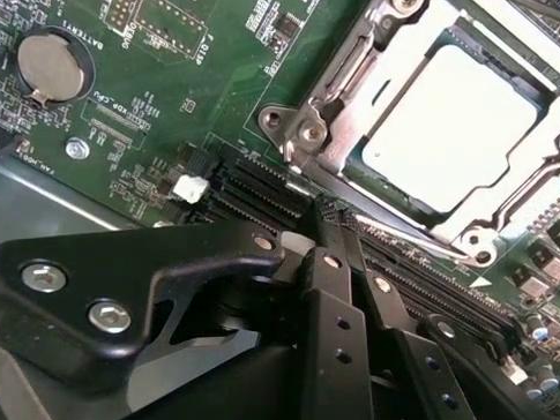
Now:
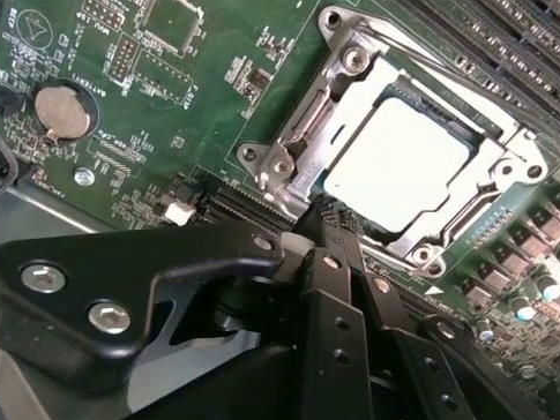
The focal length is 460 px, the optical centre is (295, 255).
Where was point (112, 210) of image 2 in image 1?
[110, 189]
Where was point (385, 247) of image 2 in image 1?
[429, 231]
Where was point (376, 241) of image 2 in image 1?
[419, 224]
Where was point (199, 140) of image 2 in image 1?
[213, 102]
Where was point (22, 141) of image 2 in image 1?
[4, 106]
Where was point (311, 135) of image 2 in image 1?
[348, 94]
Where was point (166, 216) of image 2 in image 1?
[175, 192]
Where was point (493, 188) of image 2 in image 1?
out of view
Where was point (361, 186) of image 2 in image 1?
[406, 156]
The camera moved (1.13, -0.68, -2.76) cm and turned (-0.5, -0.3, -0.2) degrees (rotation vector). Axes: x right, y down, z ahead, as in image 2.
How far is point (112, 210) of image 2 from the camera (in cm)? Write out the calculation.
Match in image 1: (110, 189)
Lens distortion: small
Without the rotation = (110, 189) rotated by (0.5, 0.3, 0.2) degrees = (113, 184)
Disparity in y = 184 - 210 = -26 px
Pixels from centre = 184 - 255 = -71 px
Depth = (focal length * move down - pixels from centre * move ahead) / disparity = (460 * (-0.68) - (-71) * (-2.76)) / (-26) = (-312.8 - 195.96) / (-26) = -508.76 / (-26) = 19.6 cm
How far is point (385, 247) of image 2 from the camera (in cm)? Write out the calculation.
Match in image 1: (429, 231)
Lens distortion: small
Without the rotation = (429, 231) rotated by (0.5, 0.3, 0.2) degrees = (432, 227)
Disparity in x = 432 - 385 = 47 px
Pixels from centre = 432 - 295 = 137 px
Depth = (focal length * move right - pixels from centre * move ahead) / disparity = (460 * 1.13 - 137 * (-2.76)) / 47 = (519.8 - (-378.12)) / 47 = 897.92 / 47 = 19.1 cm
